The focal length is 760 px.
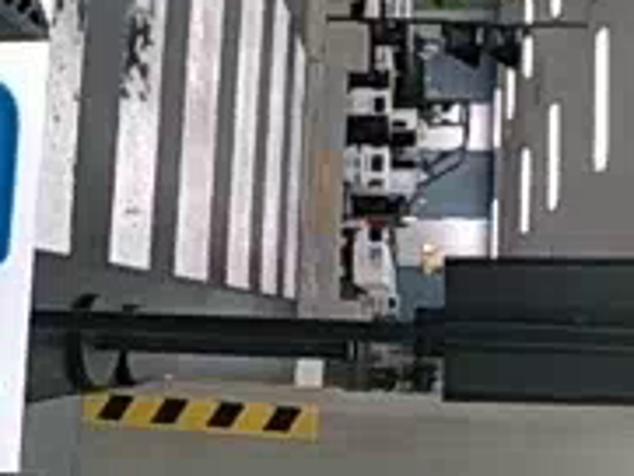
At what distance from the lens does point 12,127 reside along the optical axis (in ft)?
1.76

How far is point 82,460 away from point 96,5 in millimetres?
1531

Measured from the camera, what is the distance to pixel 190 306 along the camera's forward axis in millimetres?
3750

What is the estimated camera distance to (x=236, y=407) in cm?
249.0

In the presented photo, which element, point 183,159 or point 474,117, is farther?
point 474,117

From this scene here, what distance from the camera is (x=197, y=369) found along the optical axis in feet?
12.68

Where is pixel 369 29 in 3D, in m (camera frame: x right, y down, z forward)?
(0.514, -2.043, 7.488)

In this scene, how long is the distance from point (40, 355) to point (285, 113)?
3985mm

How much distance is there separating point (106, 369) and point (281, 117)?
352.7 centimetres

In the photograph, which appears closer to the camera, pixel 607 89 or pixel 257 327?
pixel 257 327

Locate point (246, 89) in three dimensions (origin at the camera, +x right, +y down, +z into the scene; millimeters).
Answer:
(-430, -914, 4701)

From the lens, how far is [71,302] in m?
2.48

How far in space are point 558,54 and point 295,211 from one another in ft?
9.92

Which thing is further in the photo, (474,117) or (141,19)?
(474,117)

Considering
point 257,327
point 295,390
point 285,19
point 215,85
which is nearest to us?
point 257,327

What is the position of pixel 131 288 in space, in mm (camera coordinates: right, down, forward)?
(-726, 200, 2983)

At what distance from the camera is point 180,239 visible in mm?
3540

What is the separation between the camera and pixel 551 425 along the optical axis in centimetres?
237.3

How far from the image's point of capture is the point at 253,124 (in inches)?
192.98

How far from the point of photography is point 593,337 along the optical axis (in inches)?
64.62

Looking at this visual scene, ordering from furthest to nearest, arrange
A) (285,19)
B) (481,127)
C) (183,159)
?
(481,127), (285,19), (183,159)

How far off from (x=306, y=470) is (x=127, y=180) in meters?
1.28

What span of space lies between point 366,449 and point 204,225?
6.022 ft
